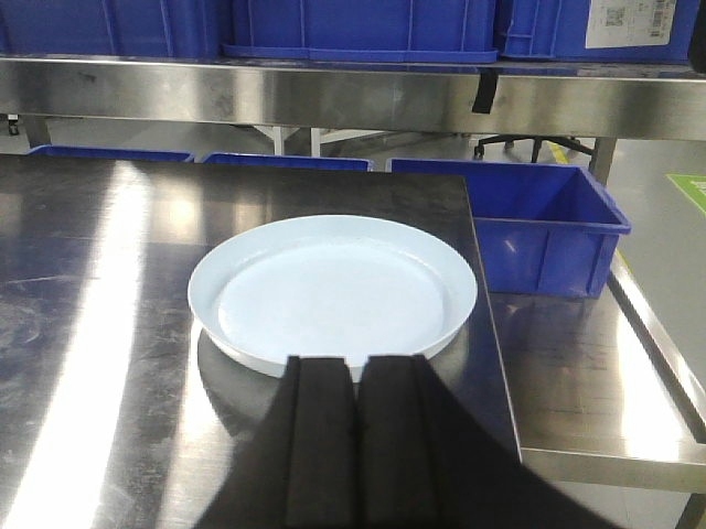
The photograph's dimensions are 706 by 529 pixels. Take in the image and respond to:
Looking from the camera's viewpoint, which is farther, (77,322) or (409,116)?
(409,116)

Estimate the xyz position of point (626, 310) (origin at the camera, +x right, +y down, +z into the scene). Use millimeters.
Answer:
(528, 126, 1060)

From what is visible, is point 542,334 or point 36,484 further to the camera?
point 542,334

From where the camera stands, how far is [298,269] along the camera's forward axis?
1.324 ft

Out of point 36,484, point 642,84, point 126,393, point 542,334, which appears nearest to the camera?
point 36,484

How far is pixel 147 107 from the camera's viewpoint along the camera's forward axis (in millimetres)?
585

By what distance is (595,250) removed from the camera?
1.065 metres

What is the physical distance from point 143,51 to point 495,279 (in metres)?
0.776

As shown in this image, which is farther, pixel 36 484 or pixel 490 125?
pixel 490 125

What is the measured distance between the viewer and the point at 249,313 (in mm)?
355

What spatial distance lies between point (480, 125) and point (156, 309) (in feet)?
1.181

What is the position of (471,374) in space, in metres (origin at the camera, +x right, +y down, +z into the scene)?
(0.068, 0.074, 0.311)

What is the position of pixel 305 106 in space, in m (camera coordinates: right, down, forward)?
(-0.049, -0.144, 0.563)

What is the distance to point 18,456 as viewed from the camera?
256mm

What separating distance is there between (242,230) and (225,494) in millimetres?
398

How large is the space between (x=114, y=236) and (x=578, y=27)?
585 millimetres

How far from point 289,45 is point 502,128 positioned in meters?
0.318

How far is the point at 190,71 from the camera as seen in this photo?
0.561 metres

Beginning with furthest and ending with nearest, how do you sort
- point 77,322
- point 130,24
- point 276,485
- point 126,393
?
1. point 130,24
2. point 77,322
3. point 126,393
4. point 276,485

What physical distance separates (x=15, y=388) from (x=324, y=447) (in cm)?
28.2

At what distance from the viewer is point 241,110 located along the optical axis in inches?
22.65

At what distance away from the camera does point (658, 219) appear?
2000 millimetres

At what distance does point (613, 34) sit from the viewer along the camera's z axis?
0.687 meters
